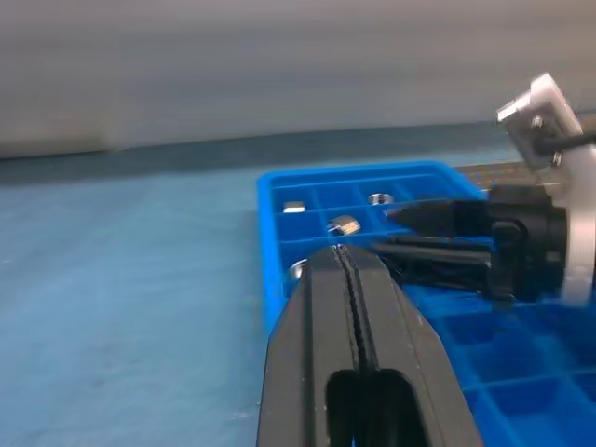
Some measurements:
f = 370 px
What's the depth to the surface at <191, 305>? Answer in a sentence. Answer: The distance from the camera to the surface at <191, 305> is 12.7 in.
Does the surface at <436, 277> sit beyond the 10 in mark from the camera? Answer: No.
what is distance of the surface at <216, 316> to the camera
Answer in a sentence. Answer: From the viewpoint of this photo, the surface at <216, 316> is 12.2 in away.
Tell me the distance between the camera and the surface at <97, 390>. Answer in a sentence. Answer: The distance between the lens and the surface at <97, 390> is 9.8 in.
